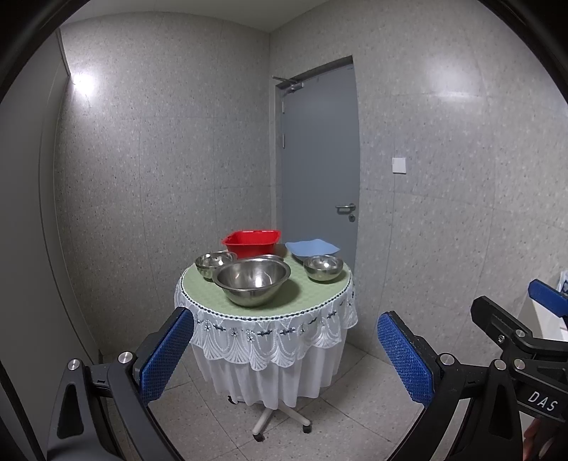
To get to the spot where the small steel bowl near (324, 268) is, the large steel bowl near (249, 282) should go, by the camera's axes, 239 mm right, 37 mm up and 62 mm forward.
To get to the spot where the blue plate near (316, 247) is, the small steel bowl near (324, 268) should go, by the camera's axes, 1 mm left, 68 mm up and 169 mm forward.
